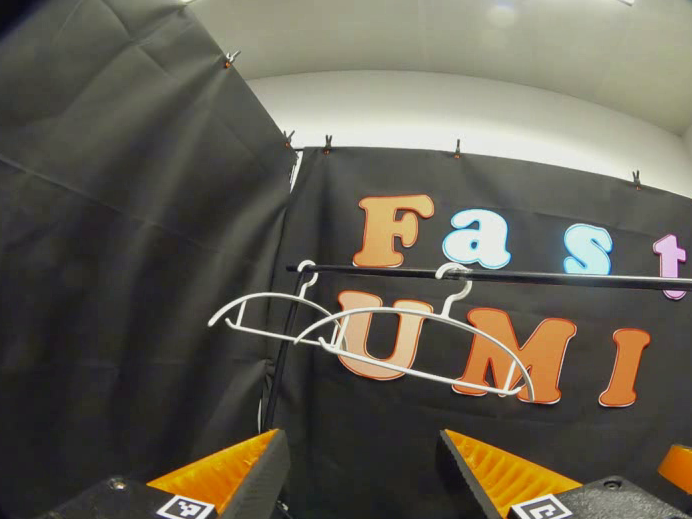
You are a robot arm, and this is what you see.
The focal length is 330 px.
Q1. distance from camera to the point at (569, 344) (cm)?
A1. I'd say 72.6 cm.

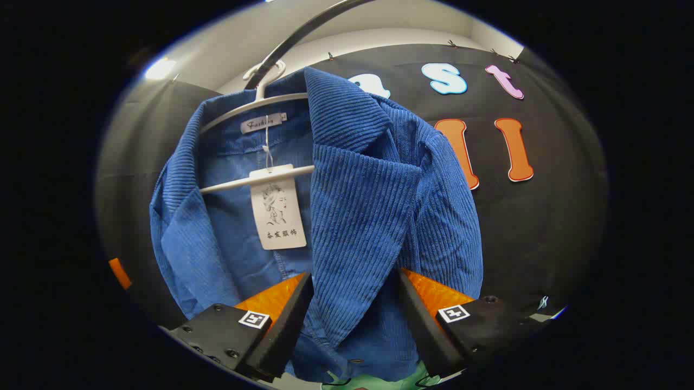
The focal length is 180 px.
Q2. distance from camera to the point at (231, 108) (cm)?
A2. I'd say 15.0 cm.

